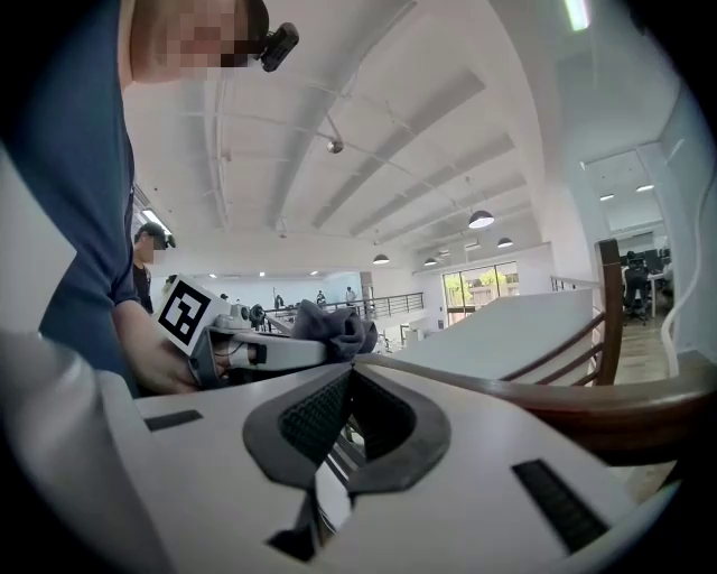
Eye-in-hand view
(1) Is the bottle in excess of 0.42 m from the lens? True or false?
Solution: Bottle not found.
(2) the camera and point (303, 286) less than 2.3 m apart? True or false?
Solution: False.
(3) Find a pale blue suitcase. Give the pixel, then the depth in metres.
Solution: Not visible.
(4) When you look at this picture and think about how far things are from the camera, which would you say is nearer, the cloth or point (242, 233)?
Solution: The cloth.
